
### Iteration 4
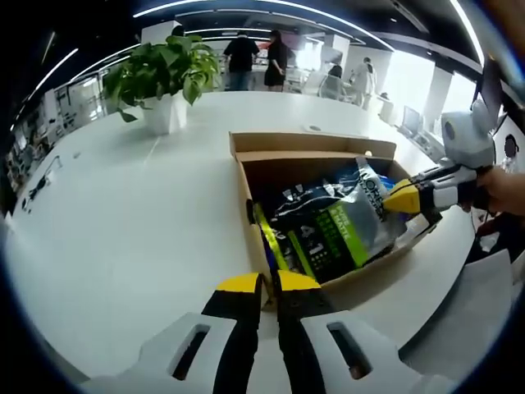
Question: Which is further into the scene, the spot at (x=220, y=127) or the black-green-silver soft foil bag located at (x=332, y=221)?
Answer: the spot at (x=220, y=127)

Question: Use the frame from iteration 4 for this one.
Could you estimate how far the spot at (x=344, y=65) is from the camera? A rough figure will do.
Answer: 429 cm


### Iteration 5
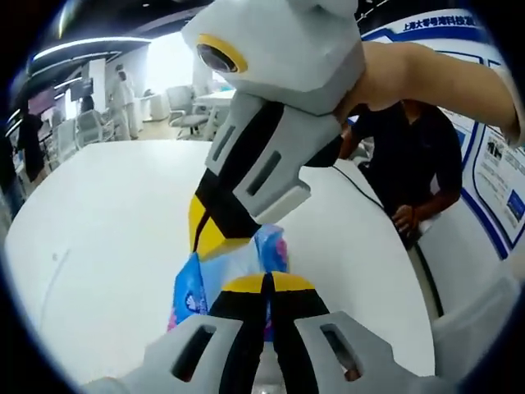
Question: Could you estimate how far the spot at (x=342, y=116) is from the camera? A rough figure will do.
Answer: 8 cm

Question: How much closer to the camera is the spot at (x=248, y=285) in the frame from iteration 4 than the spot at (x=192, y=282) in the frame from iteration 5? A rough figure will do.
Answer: 2 cm

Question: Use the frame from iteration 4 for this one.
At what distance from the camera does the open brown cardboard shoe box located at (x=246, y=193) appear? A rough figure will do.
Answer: 18 cm


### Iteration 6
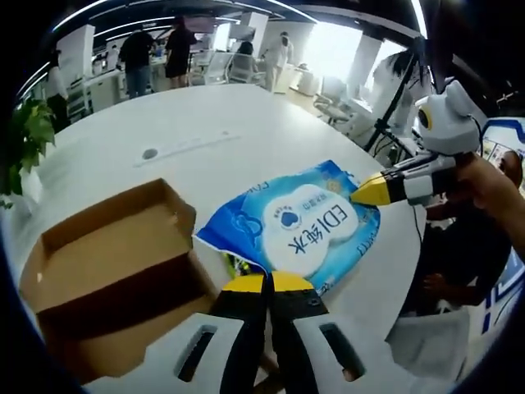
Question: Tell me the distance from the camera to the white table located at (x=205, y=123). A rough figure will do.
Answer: 47 cm

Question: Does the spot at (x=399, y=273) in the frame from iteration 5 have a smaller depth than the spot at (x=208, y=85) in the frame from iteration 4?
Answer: yes

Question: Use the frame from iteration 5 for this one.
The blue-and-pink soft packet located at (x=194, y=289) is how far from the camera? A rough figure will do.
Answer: 10 cm

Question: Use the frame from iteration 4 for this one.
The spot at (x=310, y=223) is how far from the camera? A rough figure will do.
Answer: 19 cm

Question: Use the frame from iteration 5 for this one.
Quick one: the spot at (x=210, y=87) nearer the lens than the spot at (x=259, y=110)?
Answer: no

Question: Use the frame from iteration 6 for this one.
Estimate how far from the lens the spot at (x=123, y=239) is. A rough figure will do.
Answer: 18 cm

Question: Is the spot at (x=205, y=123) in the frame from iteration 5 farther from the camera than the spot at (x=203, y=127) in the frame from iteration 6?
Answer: yes

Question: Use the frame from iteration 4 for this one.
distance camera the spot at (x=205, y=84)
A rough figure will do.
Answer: 39 cm

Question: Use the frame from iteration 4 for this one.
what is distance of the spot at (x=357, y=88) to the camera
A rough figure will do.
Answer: 287 cm

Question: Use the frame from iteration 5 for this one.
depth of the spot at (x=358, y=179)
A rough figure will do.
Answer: 39 cm

